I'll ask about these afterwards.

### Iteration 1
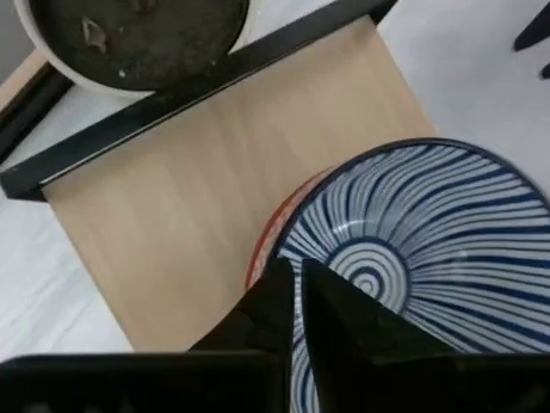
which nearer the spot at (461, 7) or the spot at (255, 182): The spot at (255, 182)
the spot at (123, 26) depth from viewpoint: 220 mm
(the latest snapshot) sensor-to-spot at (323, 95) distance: 209 mm

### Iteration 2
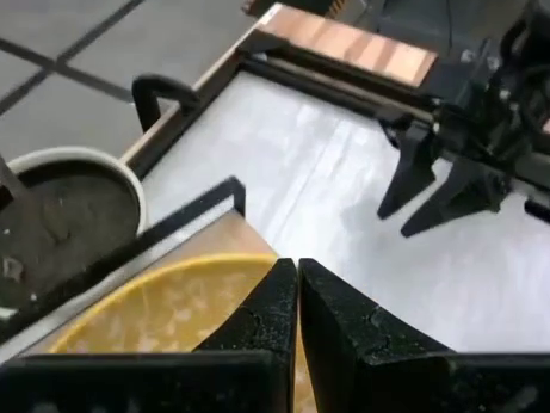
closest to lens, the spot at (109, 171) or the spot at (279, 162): The spot at (109, 171)
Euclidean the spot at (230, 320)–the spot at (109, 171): 256 mm

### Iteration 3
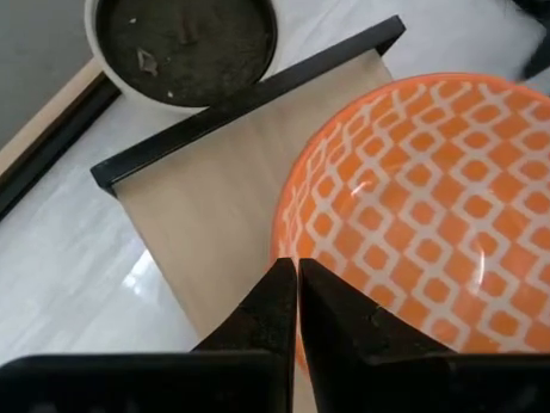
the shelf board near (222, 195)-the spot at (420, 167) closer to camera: The spot at (420, 167)
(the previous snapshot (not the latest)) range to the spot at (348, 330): 65 mm

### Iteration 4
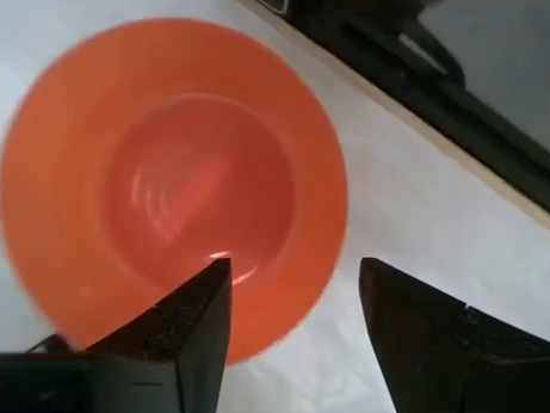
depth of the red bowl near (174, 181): 192 mm
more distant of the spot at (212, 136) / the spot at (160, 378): The spot at (212, 136)
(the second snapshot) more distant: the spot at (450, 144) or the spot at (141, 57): The spot at (141, 57)
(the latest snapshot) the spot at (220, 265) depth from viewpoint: 100 mm
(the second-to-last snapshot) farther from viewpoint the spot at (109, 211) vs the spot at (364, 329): The spot at (109, 211)
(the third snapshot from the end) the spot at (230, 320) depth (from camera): 69 mm
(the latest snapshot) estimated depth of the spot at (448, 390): 66 mm
